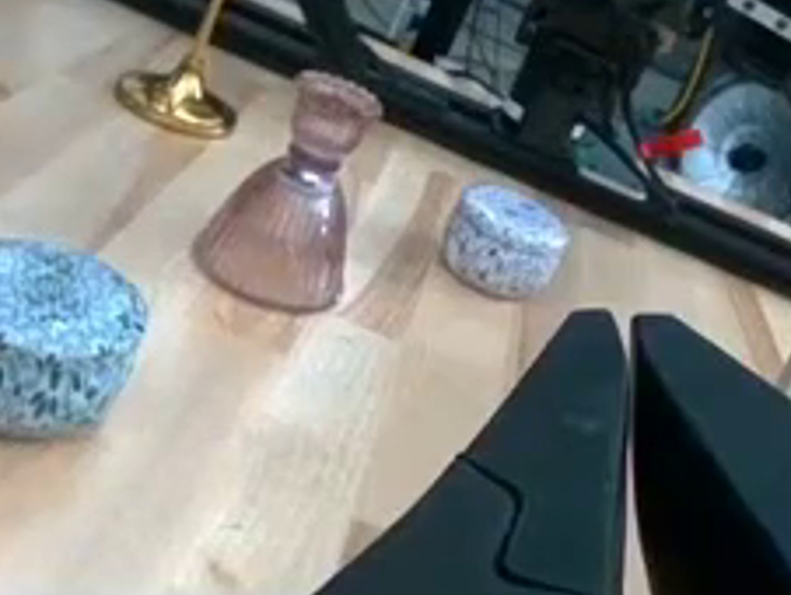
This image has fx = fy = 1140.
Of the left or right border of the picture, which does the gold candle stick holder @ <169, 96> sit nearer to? Left
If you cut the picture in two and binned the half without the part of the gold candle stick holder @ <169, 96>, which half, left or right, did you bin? Right
